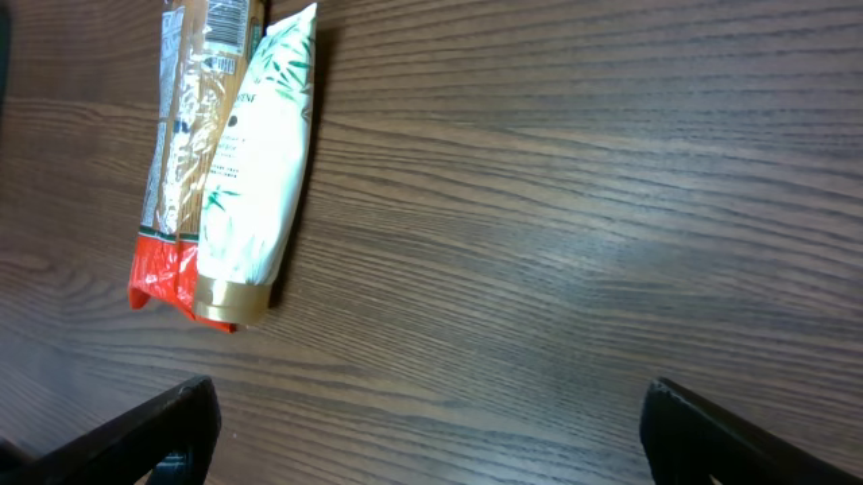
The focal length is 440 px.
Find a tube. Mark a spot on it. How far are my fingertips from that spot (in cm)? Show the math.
Where the fingertips would meet: at (426, 400), depth ≈ 9.5 cm
Tube: at (252, 186), depth ≈ 28.3 cm
Forward = object depth - fingertip depth = 28.3 - 9.5 = 18.8 cm
Right of the fingertips ≈ -11.3 cm
Down from the fingertips ≈ -7.0 cm
Total distance = √(forward² + right² + down²) = √(18.8² + (-11.3)² + (-7.0)²) = 23.0 cm
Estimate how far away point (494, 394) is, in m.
0.251
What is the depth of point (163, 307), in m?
0.364
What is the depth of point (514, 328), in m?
0.248
